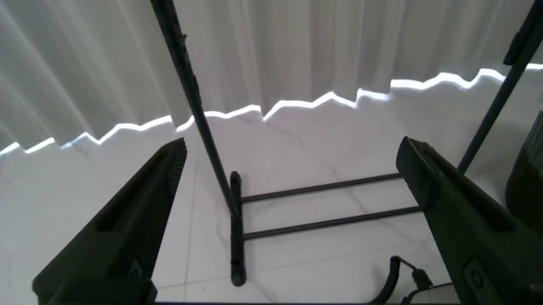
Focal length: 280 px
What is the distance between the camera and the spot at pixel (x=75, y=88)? That's 114.8cm.
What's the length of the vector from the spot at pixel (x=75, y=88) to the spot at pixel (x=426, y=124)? My estimate is 151.2cm.
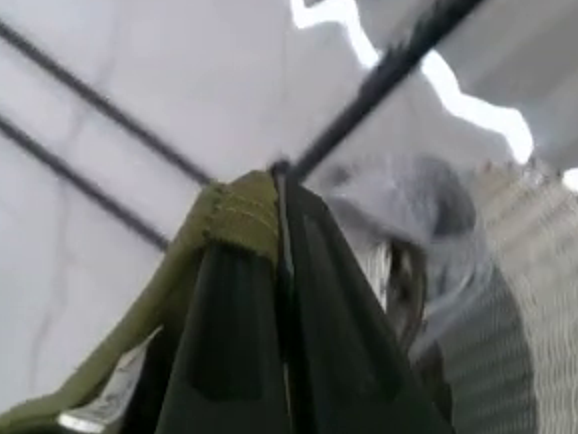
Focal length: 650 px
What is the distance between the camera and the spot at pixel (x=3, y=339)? That's 85.4cm.
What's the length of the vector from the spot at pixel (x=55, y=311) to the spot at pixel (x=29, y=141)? My estimate is 28.0cm.
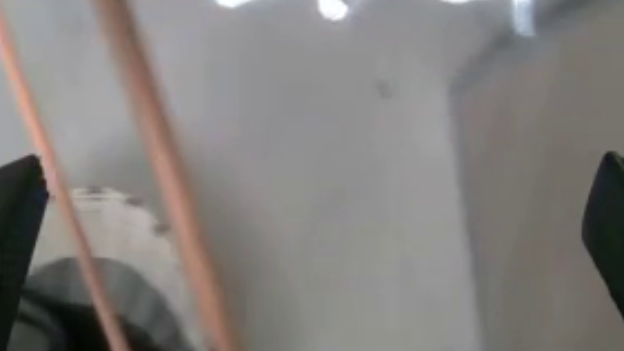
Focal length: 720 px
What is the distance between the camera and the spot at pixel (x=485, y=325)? That's 119.6cm.
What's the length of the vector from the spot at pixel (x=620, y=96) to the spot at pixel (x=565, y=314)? My estimate is 31.7cm.
